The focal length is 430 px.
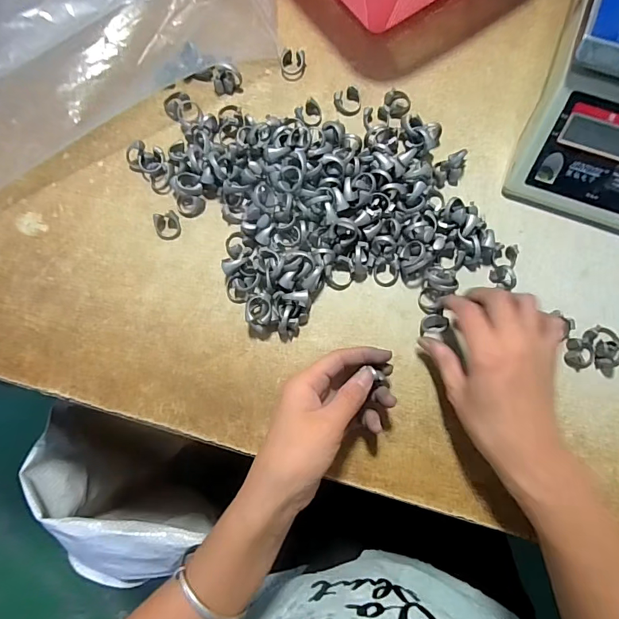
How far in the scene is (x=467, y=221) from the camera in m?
0.365

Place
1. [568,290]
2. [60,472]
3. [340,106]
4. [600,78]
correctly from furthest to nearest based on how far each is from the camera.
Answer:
1. [60,472]
2. [340,106]
3. [568,290]
4. [600,78]

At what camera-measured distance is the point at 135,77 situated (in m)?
0.422

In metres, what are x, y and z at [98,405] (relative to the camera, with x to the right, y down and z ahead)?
(-0.175, 0.080, 0.353)

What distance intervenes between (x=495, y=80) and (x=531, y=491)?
37.5 cm

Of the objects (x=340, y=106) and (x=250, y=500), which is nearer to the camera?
(x=250, y=500)

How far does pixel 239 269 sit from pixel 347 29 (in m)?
0.278

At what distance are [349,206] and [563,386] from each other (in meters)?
0.233

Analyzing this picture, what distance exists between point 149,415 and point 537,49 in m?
0.503

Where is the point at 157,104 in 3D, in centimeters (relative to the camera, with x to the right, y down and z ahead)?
(-14.9, -20.1, 41.6)

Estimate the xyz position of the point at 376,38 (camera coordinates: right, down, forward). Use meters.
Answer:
(0.068, -0.274, 0.430)

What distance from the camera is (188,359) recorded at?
14.13 inches

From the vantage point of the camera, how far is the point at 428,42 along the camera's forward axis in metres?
0.431

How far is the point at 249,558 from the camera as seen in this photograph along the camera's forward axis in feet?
0.900

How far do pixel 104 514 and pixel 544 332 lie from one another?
61.9 cm

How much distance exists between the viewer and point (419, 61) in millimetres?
426

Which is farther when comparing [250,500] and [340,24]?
[340,24]

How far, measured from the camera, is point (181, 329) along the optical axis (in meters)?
0.366

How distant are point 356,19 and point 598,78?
23.8 cm

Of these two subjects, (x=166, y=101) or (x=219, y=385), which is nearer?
(x=219, y=385)

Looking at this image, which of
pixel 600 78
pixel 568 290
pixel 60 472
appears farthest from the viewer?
pixel 60 472

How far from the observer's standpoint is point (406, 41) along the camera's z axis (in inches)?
16.90

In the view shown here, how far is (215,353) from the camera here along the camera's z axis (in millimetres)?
360
